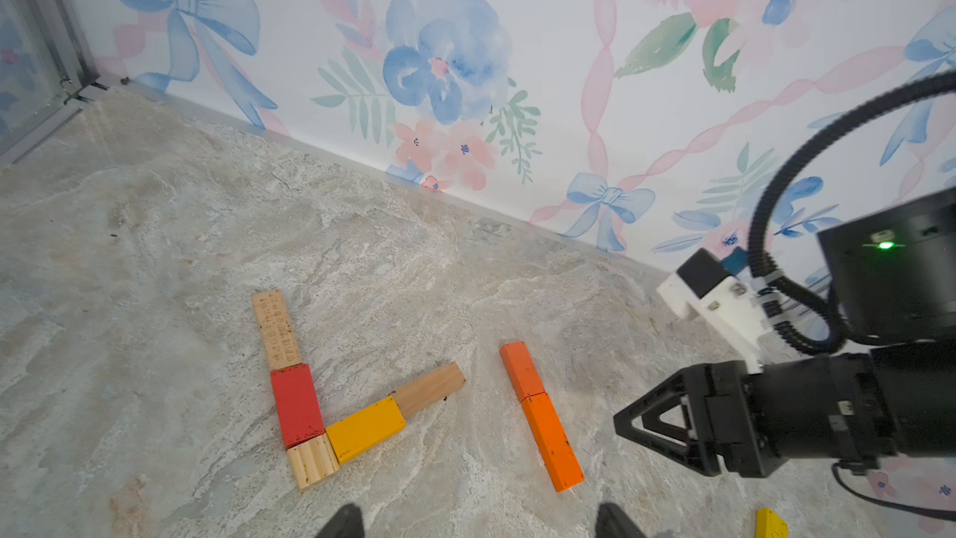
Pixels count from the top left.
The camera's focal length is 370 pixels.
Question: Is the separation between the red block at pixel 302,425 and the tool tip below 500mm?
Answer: Yes

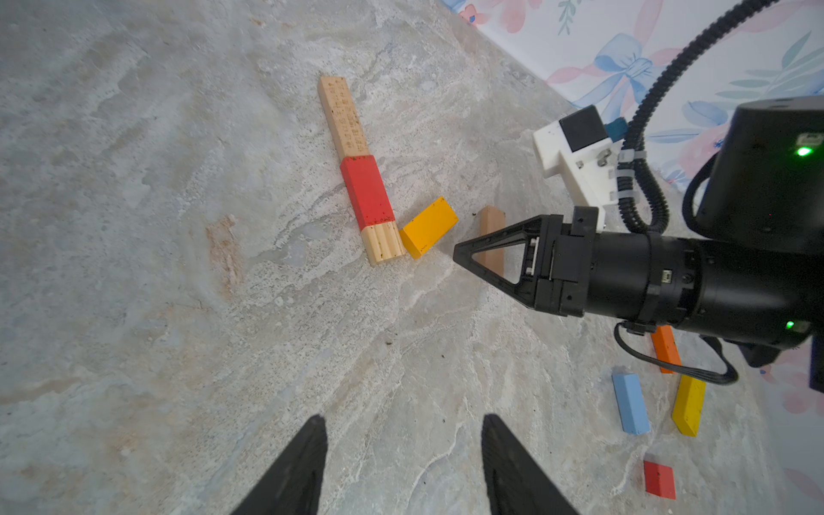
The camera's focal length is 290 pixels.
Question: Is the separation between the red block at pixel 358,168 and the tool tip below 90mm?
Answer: No

